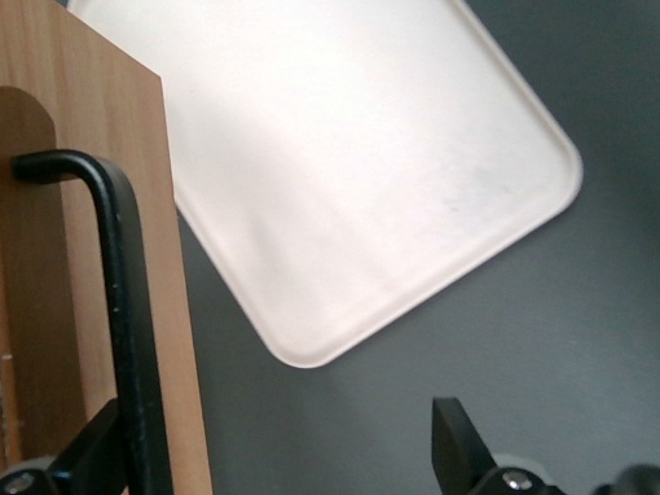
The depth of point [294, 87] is 402 millimeters.
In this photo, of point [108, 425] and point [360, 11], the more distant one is point [360, 11].
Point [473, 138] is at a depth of 378 millimeters.
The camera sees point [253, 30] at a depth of 407 millimeters.
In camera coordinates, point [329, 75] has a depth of 397 millimeters.
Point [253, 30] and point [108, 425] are 362 millimeters apart.
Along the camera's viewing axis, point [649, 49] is 357 millimeters out.
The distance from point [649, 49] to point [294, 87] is 260 millimeters.
